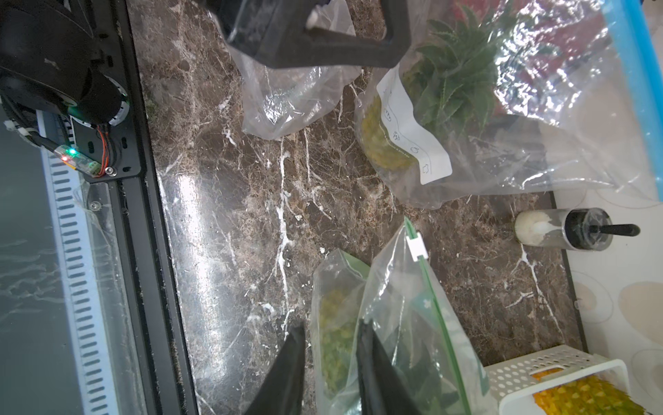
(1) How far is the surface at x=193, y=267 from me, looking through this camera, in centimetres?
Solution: 34.1
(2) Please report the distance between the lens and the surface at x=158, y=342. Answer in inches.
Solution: 13.0
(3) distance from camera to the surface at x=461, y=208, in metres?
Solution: 0.437
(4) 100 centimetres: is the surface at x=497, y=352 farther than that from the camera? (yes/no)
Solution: no
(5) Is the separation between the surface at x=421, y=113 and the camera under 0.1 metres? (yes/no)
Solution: no
